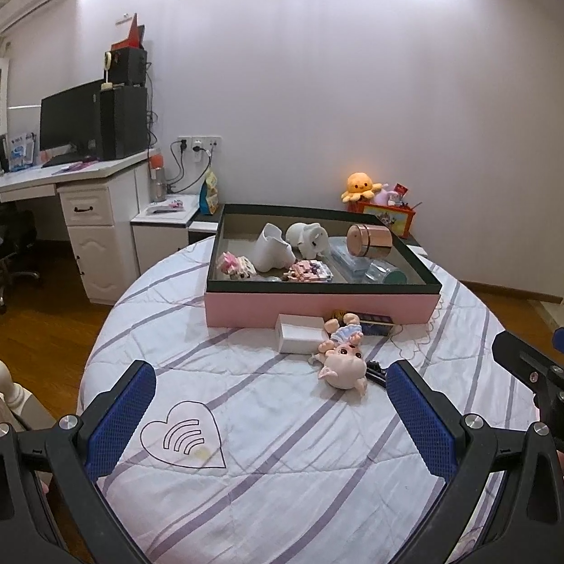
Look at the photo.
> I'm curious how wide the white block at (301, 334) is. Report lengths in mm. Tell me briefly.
Probably around 51 mm.
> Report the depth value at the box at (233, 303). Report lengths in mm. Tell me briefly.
About 283 mm.
